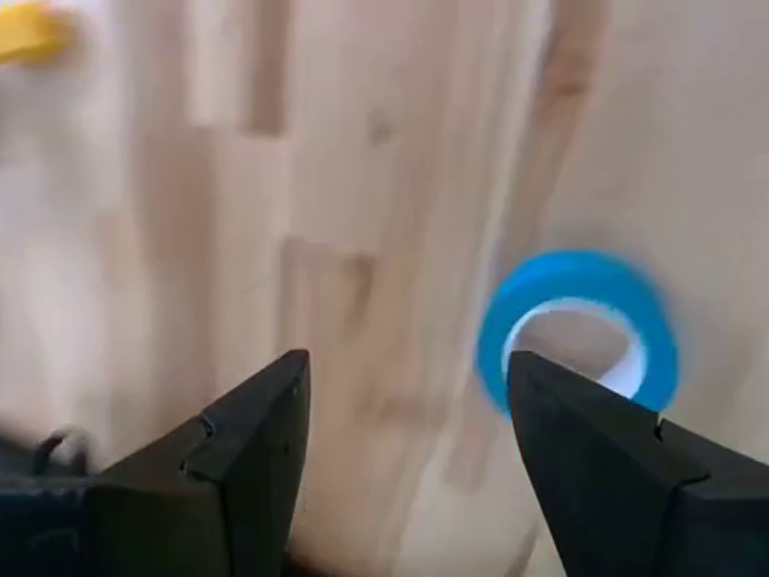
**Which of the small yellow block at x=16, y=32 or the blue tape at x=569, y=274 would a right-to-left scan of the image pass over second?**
the small yellow block

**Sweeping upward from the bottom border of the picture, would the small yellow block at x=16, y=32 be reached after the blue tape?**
yes

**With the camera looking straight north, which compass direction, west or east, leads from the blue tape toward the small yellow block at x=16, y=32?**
west

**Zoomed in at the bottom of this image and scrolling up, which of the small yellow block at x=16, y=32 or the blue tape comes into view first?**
the blue tape

